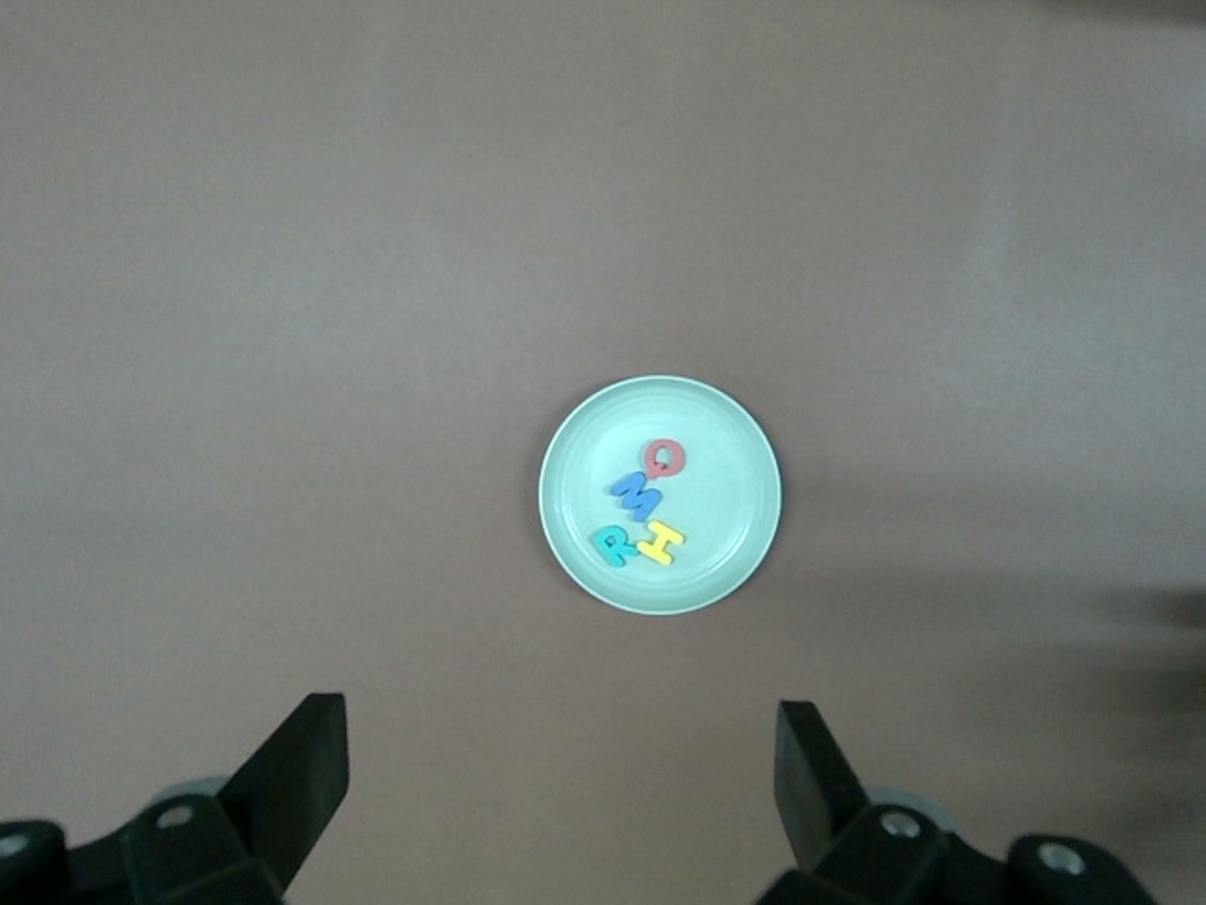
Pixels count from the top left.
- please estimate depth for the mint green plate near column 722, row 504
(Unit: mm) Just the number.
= 622
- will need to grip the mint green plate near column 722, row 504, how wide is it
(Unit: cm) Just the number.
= 19.9
